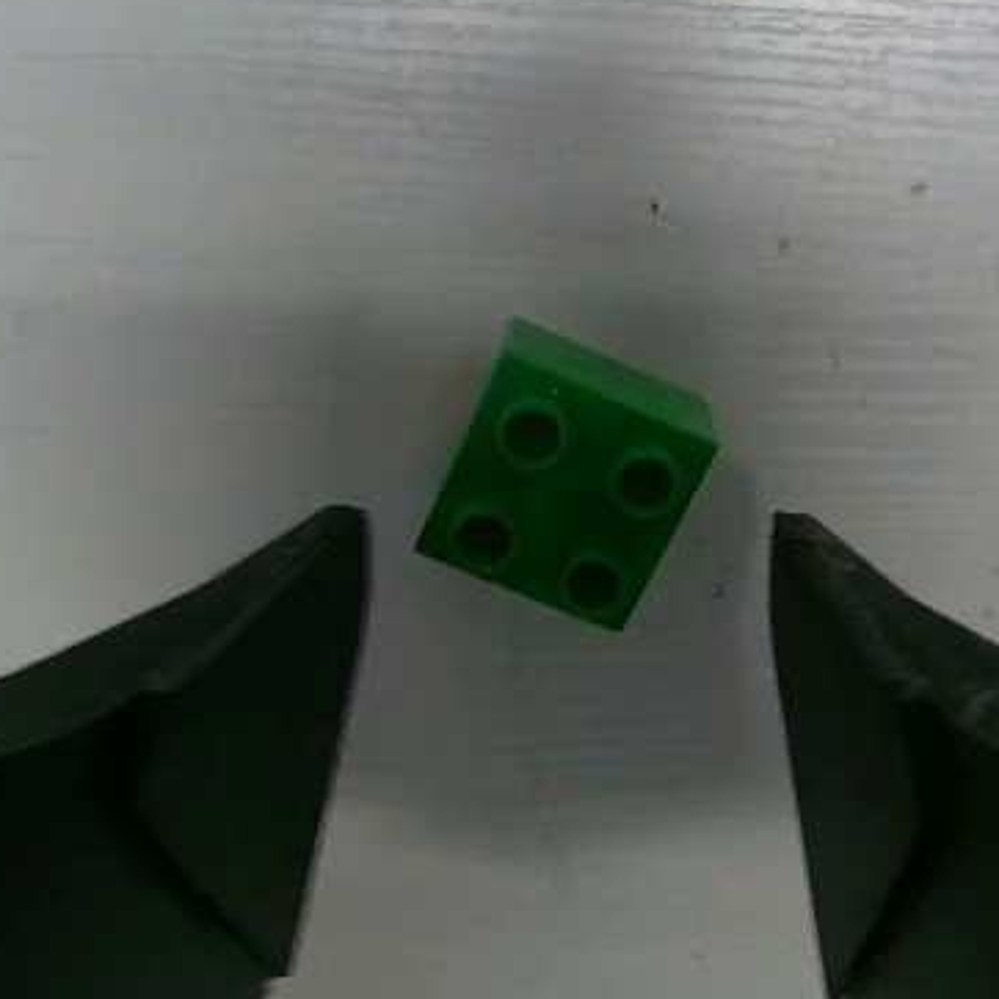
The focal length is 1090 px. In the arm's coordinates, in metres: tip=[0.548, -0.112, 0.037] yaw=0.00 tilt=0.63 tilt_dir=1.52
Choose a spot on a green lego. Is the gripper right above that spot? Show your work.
Green lego: at (583, 459)
Going straight down, the gripper lands at: (564, 535)
Offset right in the picture ≈ 0.003 m
Offset up in the picture ≈ 0.012 m
Picture right, in the arm's axes = (cos(yaw), sin(yaw)) = (cos(0.00), sin(0.00)) = (1.000, 0.000)
Picture up, in the arm's axes = (-sin(yaw), cos(yaw)) = (0.000, 1.000)
Move = offset right · picture right + offset up · picture up = 0.003 · (1.000, 0.000) + 0.012 · (0.000, 1.000) = (0.003, 0.012) m
Goal = tip + move = (0.548, -0.112) + (0.003, 0.012) = (0.551, -0.100) m
Length of the move = √(0.003² + 0.012²) = 0.012 m
Lined up (within 0.02 m)? 0.012 < 0.02, so yes
